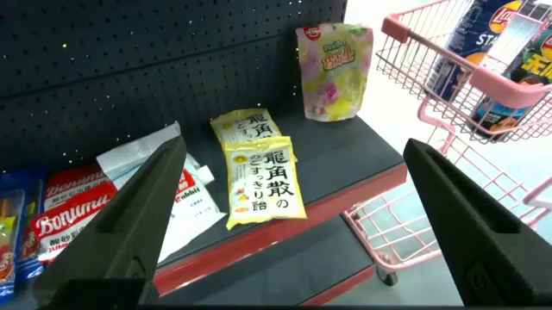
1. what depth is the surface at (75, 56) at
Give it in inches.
It's about 17.7in away.
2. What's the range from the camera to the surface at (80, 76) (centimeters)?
Approximately 46.9cm.
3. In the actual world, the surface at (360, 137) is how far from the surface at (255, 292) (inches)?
19.5in
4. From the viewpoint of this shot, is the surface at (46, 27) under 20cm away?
Nope
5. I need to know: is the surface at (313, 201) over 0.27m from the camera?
Yep
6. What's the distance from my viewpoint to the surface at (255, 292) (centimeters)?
Approximately 76.8cm.
